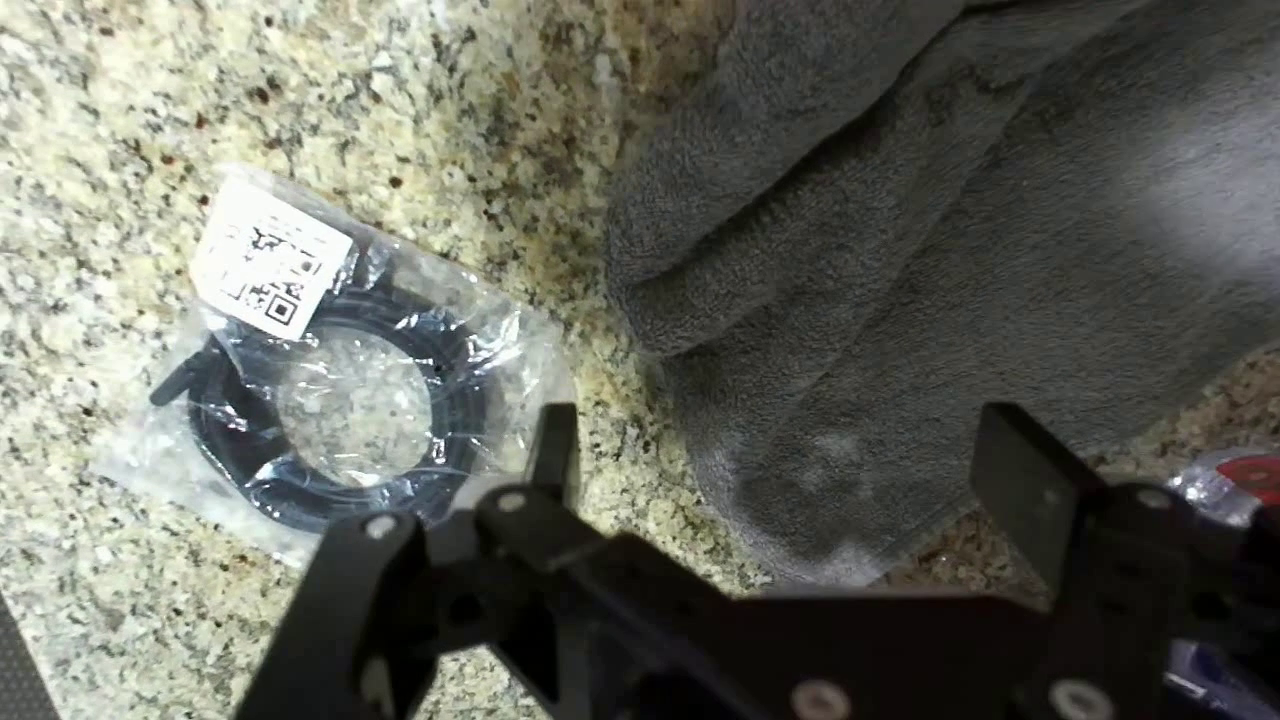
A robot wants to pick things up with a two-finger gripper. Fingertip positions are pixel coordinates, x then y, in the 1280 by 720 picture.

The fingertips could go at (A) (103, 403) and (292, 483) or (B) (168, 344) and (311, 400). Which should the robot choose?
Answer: B

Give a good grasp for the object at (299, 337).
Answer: [[187, 322], [314, 399]]

